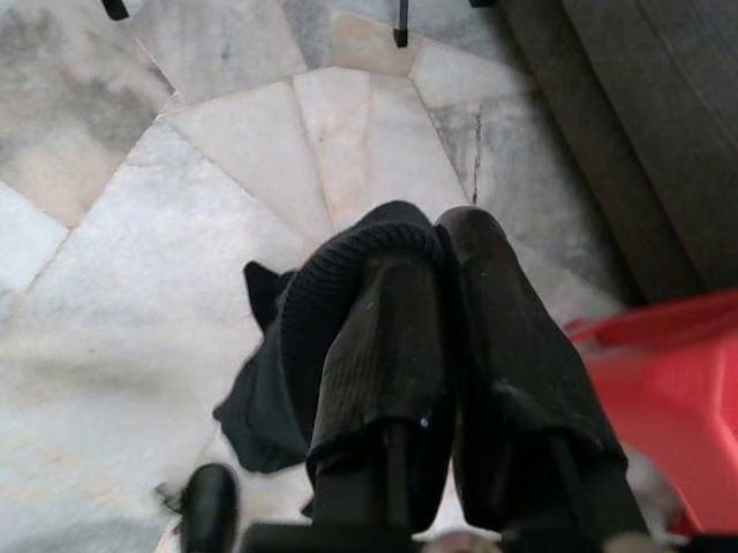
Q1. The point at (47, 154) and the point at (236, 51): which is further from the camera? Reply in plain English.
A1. The point at (236, 51) is deeper.

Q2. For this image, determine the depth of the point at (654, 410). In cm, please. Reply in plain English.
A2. Looks like 33.4 centimeters.

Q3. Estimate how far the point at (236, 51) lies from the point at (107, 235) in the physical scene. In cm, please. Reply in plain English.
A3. Estimated: 41.3 centimeters.

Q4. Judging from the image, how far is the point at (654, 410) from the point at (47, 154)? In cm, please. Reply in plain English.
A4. My estimate is 85.4 centimeters.

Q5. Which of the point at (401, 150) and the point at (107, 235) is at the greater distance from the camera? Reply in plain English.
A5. The point at (401, 150) lies farther out.

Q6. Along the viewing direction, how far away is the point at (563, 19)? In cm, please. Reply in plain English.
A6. Depth: 75.7 centimeters.

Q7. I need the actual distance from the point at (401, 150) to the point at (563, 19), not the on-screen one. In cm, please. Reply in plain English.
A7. I'd say 33.4 centimeters.

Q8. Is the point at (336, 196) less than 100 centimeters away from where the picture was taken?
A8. Yes

